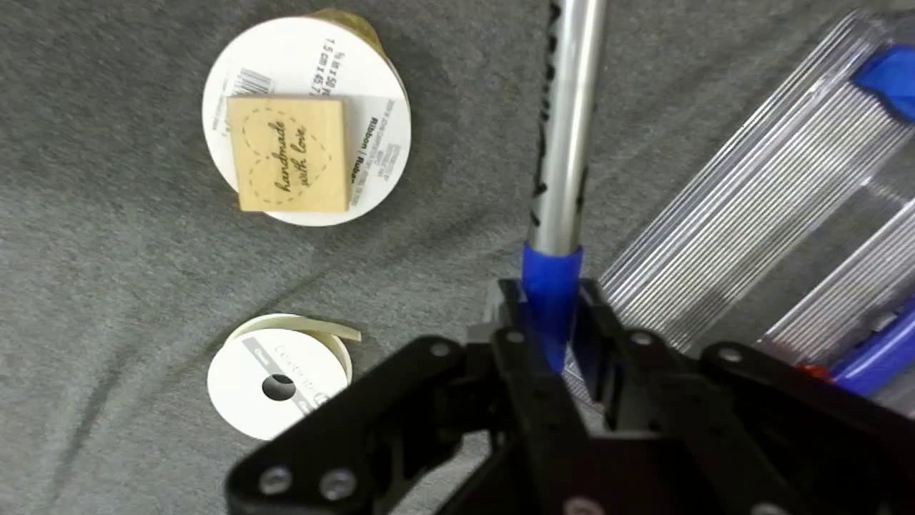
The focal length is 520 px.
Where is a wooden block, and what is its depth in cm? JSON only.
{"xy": [290, 154], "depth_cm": 23.5}
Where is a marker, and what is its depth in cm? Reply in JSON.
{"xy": [569, 129], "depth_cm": 13.6}
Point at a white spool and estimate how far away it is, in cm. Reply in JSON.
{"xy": [379, 136], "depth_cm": 25.9}
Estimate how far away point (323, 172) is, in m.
0.24
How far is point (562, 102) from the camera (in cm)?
13.4
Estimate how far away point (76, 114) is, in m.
0.26
